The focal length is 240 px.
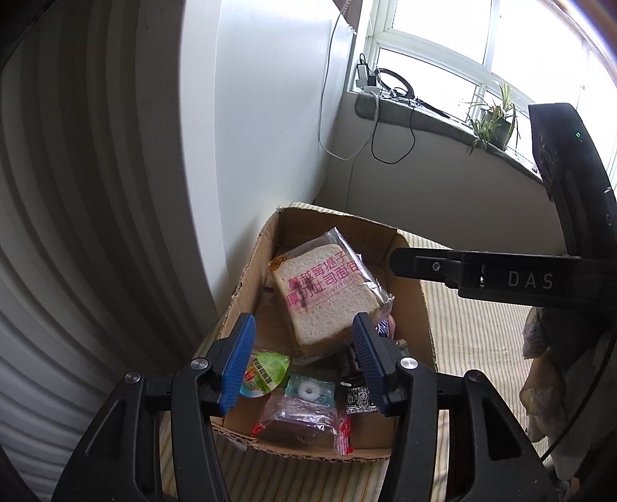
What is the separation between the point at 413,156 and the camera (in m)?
0.615

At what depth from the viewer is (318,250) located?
0.235 metres

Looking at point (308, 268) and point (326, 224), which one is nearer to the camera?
point (308, 268)

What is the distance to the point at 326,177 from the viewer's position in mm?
746

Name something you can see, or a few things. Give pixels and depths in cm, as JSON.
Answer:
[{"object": "green jelly cup", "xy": [266, 373], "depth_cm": 17.2}]

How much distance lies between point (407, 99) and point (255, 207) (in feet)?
3.938

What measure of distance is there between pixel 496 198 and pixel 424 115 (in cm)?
36.5

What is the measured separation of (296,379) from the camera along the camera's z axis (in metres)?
0.180

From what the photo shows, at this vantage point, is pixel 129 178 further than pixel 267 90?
No

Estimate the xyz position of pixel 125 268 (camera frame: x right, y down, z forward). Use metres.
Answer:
(-0.208, 0.013, 0.220)

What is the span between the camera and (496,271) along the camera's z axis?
7.0 centimetres

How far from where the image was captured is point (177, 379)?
0.063 metres

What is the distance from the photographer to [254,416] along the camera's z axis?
16.2 cm

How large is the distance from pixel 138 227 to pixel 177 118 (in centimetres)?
12.0

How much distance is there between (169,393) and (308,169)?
47.1 cm

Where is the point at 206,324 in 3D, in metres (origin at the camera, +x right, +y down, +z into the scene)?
(-0.111, 0.077, 0.247)

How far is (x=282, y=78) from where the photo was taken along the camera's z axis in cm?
20.5

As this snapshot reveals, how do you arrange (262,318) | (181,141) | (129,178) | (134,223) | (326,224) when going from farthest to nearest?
(326,224) > (262,318) > (134,223) > (129,178) > (181,141)
